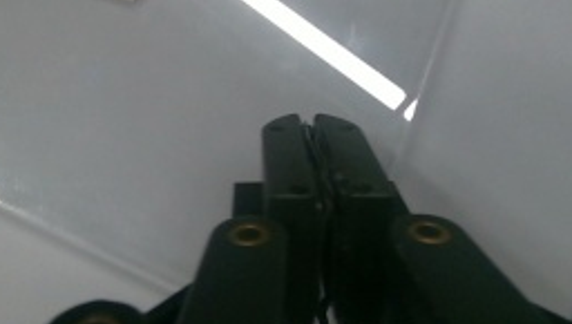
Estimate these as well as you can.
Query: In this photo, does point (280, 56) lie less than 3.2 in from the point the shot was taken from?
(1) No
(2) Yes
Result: 1
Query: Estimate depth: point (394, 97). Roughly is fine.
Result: 5 in.
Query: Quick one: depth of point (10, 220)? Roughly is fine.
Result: 5 in.
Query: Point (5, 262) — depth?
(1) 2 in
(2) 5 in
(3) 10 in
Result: 2
